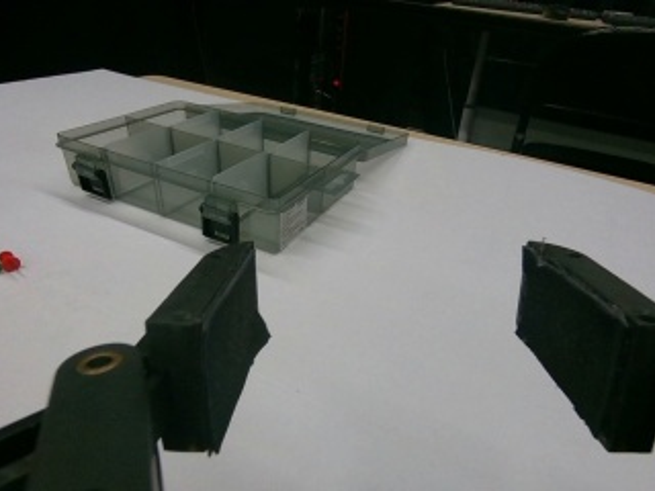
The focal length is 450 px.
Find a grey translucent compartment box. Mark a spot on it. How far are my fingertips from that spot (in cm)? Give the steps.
Where the fingertips would meet: at (386, 271), depth ≈ 11.2 cm
Grey translucent compartment box: at (238, 168), depth ≈ 30.9 cm
Ahead = object depth - fingertip depth = 30.9 - 11.2 = 19.7 cm
Right of the fingertips ≈ -8.7 cm
Down from the fingertips ≈ -5.9 cm
Total distance = sqrt(ahead^2 + right^2 + down^2) = sqrt(19.7^2 + (-8.7)^2 + (-5.9)^2) = 22.3 cm
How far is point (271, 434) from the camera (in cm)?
18.2
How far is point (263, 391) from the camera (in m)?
0.200
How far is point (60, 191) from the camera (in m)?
0.341
